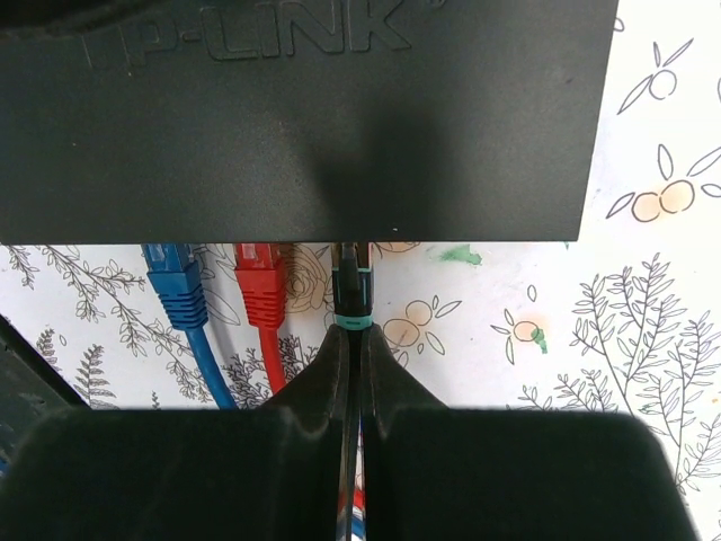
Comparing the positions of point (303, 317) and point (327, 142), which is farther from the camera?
point (303, 317)

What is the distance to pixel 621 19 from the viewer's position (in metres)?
0.11

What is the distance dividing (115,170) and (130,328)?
78 millimetres

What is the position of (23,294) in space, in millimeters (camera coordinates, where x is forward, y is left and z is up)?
(166, 128, -7)

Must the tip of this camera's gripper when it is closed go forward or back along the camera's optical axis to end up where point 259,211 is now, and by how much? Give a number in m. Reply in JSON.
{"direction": "back", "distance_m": 0.038}

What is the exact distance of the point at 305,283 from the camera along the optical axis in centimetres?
15.0

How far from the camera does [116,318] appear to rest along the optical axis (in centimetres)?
16.6

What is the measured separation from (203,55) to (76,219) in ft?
0.19

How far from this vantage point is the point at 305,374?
97 mm

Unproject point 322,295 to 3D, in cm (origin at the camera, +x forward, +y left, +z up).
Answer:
(15.1, 1.3, -0.7)

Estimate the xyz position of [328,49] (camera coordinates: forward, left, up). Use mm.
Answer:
(93, 7, 48)

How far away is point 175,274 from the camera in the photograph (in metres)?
0.14

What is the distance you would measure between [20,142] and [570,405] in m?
0.19

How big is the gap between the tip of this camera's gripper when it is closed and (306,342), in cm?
2.2

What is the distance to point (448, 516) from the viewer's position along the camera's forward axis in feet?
0.10

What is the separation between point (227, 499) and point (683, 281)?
0.15 m

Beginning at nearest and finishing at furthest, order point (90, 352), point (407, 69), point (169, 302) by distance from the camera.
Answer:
point (407, 69), point (169, 302), point (90, 352)

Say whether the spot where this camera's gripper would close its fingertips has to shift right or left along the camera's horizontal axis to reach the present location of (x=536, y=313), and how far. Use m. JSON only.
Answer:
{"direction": "right", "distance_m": 0.059}

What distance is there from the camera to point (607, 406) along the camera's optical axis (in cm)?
15.8

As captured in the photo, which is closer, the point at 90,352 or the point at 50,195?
the point at 50,195

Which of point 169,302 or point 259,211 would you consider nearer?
point 259,211

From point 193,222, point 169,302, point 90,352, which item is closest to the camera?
point 193,222

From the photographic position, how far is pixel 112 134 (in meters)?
0.11

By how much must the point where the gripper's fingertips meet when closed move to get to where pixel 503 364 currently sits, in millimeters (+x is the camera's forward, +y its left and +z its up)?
(6, -51, -12)

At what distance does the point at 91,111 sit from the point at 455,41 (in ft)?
0.28

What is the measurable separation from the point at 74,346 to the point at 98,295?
0.03 m

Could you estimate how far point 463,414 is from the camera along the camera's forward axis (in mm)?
34
